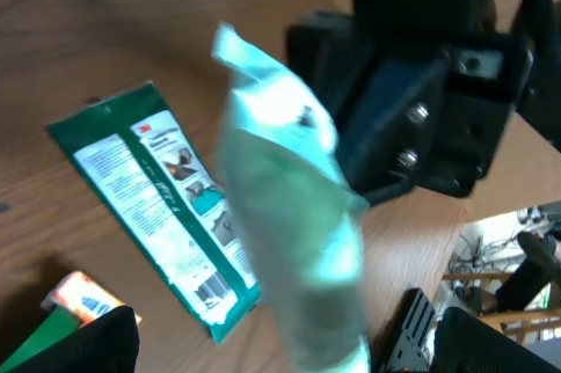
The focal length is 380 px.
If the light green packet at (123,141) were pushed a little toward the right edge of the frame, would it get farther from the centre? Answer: No.
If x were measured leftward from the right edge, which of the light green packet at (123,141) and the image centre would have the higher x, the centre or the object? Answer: The object.
